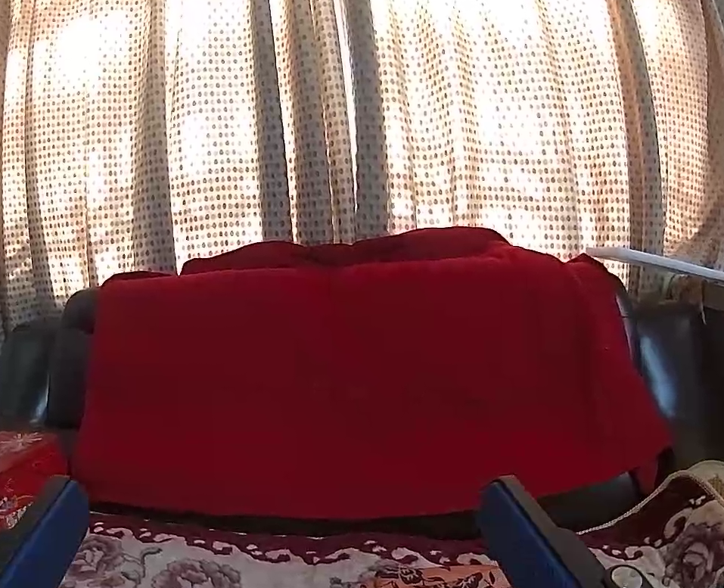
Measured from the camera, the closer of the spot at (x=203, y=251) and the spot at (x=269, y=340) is the spot at (x=269, y=340).
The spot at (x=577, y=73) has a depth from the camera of 112.7 centimetres.
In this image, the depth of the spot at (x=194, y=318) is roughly 96.6 centimetres.
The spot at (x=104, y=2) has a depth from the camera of 106.9 centimetres.
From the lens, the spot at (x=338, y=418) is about 86.0 centimetres away.
